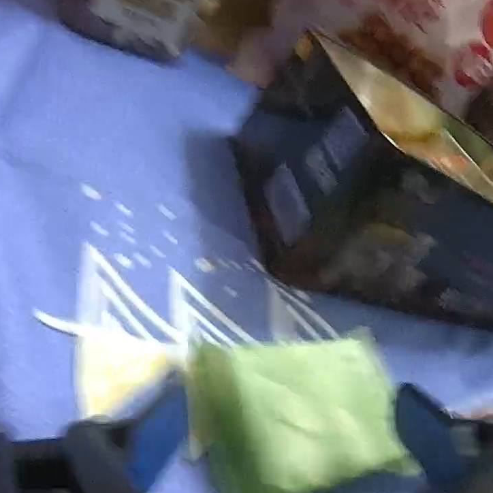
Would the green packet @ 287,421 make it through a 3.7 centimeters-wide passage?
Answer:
No
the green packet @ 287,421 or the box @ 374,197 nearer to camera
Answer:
The green packet is nearer the lens.
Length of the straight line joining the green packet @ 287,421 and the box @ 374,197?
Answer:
10.1 centimeters
